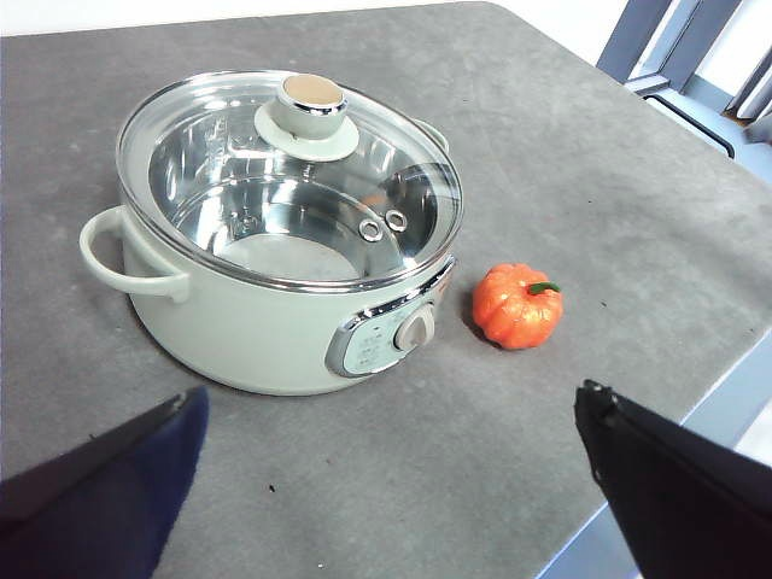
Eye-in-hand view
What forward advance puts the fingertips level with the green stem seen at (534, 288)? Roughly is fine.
34 cm

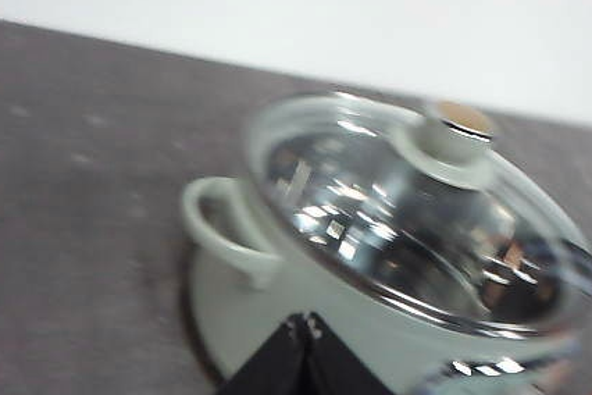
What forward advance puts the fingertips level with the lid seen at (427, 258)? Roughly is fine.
35 cm

